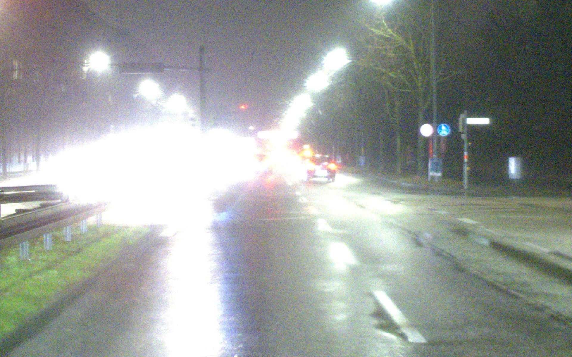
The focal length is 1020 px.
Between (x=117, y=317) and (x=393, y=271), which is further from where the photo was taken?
(x=393, y=271)

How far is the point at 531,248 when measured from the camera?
16.8m

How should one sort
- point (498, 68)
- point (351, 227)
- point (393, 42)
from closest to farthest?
1. point (351, 227)
2. point (498, 68)
3. point (393, 42)

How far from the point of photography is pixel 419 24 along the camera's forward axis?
58.3m

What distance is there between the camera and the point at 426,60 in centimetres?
5768

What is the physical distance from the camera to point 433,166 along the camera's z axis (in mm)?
52881

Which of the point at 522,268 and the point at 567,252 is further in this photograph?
the point at 567,252

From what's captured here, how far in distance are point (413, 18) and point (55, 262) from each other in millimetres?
48319

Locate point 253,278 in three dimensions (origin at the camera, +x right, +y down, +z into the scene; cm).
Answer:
(-39, 131, 1297)

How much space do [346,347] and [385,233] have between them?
37.6 ft

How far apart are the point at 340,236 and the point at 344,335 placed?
9813 millimetres

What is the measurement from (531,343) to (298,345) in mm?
1984

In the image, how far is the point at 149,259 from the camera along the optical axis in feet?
49.7

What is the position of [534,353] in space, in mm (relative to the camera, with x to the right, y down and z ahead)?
(1989, 1413, 8119)

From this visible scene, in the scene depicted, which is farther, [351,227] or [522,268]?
[351,227]

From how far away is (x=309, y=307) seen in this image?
1055 centimetres

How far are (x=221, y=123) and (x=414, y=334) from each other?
36913mm

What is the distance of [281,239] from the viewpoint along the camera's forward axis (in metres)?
18.3

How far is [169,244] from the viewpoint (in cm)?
1767

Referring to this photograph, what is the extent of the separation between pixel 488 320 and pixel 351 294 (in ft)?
6.85

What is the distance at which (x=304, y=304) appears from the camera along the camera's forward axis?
1075 cm

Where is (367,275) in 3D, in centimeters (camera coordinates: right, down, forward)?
(108, 129, 1316)

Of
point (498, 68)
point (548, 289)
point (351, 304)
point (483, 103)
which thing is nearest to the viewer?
point (351, 304)
